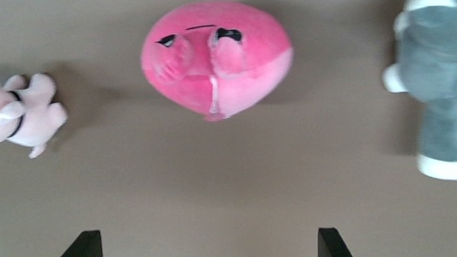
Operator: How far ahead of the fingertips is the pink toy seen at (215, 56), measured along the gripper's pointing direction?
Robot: 209 millimeters
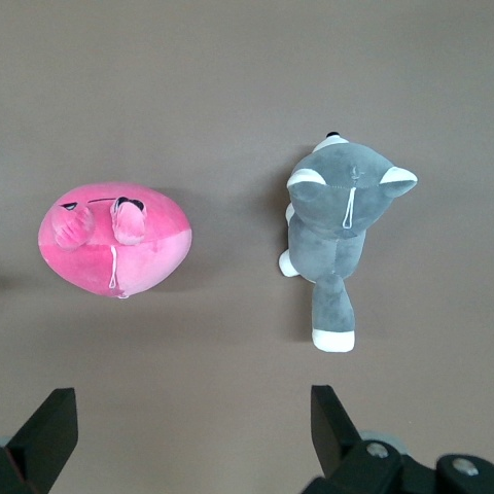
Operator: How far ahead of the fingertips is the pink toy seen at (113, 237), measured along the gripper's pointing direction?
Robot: 269 millimeters
